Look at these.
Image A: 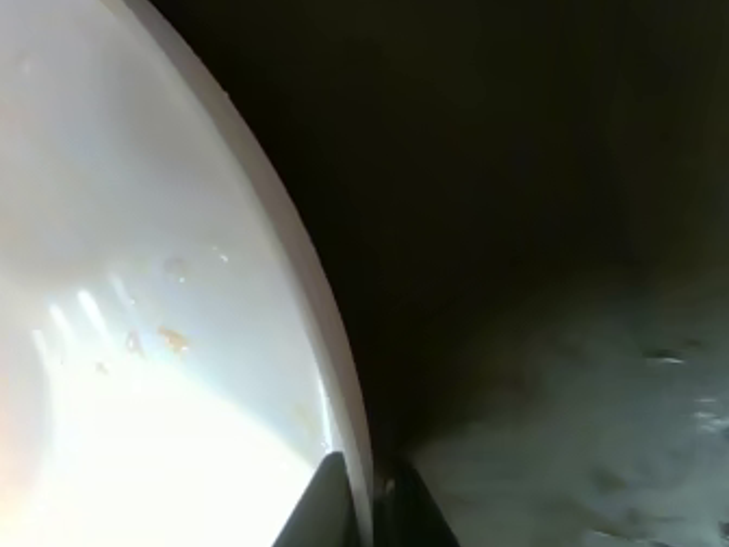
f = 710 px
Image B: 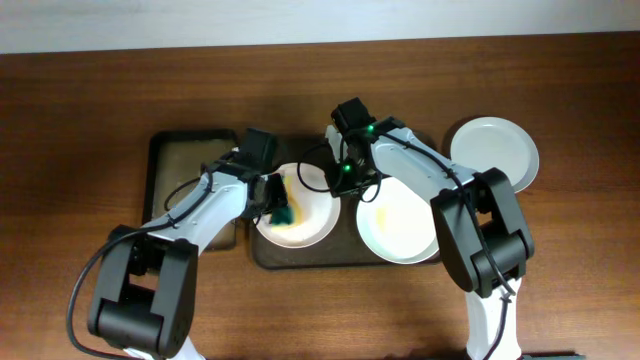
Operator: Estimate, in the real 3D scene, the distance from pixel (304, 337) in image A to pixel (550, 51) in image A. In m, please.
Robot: 0.057 m
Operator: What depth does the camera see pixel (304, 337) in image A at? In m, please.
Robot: 0.112 m
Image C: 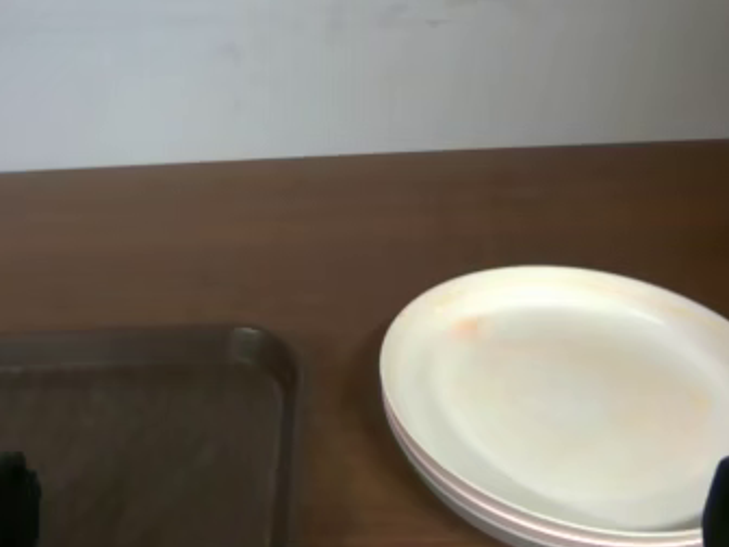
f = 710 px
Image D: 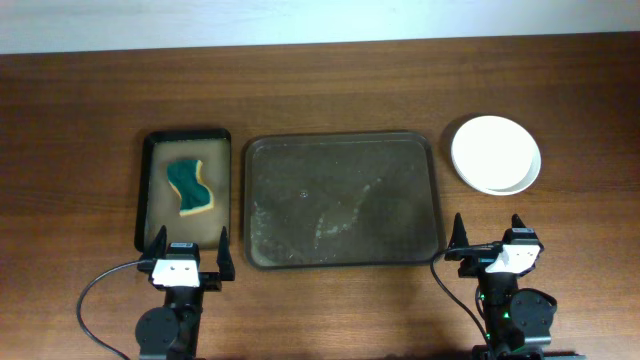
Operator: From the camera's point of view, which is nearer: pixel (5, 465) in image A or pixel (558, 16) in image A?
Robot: pixel (558, 16) in image A
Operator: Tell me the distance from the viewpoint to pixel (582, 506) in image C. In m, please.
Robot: 0.298 m
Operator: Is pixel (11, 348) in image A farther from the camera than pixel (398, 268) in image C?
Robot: no
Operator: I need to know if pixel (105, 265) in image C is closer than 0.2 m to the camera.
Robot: no
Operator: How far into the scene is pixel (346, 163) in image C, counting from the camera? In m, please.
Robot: 0.608 m
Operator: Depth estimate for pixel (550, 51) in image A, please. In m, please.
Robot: 0.080 m
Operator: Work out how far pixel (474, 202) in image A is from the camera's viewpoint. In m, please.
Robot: 0.090 m
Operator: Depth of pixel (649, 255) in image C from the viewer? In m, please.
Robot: 0.469 m
